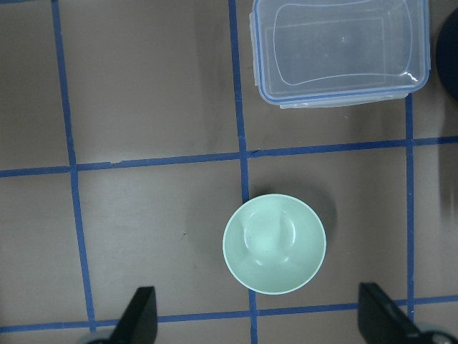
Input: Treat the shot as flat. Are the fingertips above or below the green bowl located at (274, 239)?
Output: below
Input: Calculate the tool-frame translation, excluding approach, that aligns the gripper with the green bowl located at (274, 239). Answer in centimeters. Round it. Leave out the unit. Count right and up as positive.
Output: (5, -7)
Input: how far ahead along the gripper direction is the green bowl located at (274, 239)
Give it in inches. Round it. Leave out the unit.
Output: 12
